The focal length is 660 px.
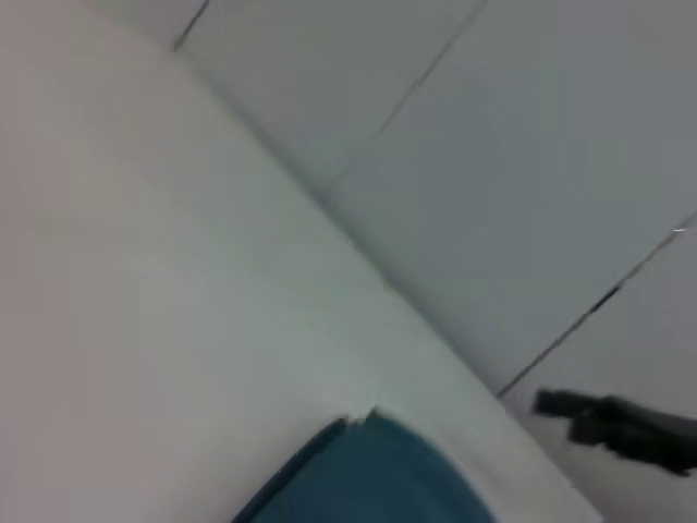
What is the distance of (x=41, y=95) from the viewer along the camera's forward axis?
60.0cm

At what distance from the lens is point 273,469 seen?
392 mm

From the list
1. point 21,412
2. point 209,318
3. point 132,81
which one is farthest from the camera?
point 132,81

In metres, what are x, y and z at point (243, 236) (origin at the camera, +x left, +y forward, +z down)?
(0.098, 0.663, -0.029)

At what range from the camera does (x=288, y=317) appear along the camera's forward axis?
581 mm

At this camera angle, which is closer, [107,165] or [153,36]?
[107,165]

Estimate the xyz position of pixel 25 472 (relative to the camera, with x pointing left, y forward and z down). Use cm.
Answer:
(12.9, 27.4, 8.5)

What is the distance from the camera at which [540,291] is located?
2.759 ft

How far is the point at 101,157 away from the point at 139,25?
56.5 centimetres

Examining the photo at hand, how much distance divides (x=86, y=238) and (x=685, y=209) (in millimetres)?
650

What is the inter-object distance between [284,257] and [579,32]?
1.561ft

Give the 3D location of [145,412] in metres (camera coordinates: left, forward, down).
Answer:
(0.104, 0.354, 0.078)

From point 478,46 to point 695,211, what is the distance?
0.348 metres

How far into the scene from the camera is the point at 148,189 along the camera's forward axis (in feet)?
1.949

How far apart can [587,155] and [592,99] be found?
6.9 cm

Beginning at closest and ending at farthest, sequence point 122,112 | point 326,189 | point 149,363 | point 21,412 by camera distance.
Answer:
point 21,412, point 149,363, point 122,112, point 326,189

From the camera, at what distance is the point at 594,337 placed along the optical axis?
808 millimetres

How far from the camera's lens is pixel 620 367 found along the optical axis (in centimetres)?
79.2

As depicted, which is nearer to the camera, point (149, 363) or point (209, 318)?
point (149, 363)

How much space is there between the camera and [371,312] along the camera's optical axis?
75.7 cm

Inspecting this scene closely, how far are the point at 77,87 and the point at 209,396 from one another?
1.375 ft

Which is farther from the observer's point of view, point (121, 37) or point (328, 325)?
point (121, 37)

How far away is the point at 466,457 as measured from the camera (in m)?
0.614
